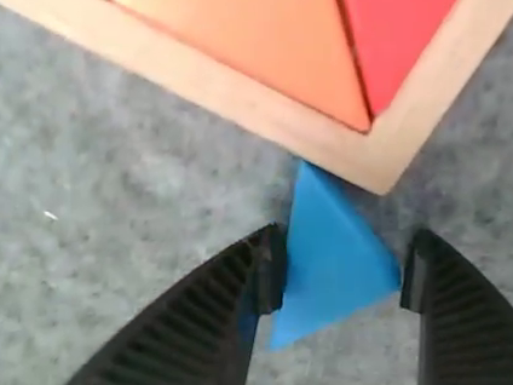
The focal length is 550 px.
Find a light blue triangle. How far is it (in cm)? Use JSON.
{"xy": [334, 273], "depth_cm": 10.9}
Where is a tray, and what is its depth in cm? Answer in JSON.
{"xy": [232, 98], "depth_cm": 9.7}
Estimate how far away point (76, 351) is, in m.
0.133
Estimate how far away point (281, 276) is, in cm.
11.2
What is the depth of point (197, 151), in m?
0.111
